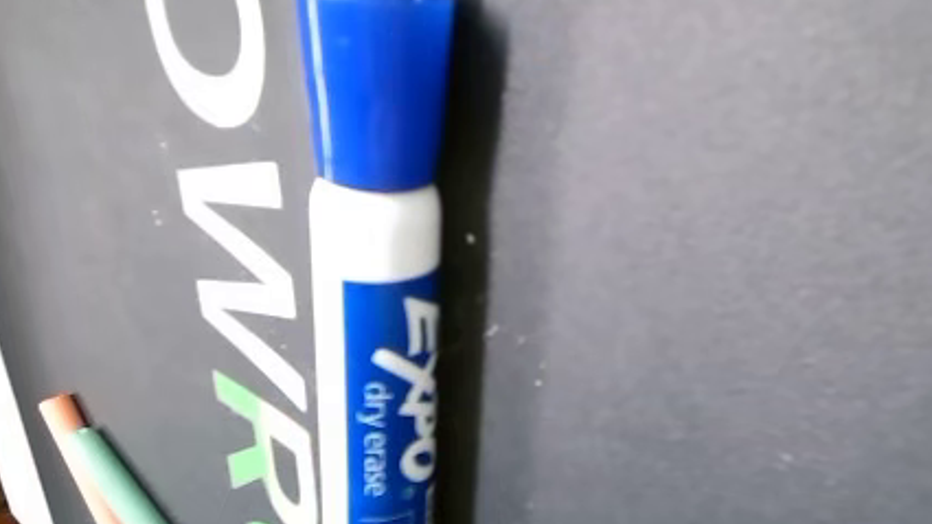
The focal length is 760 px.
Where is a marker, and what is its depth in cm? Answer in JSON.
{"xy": [376, 31], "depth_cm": 8.3}
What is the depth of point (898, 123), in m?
0.066
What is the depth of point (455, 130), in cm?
10.1
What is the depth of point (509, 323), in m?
0.105
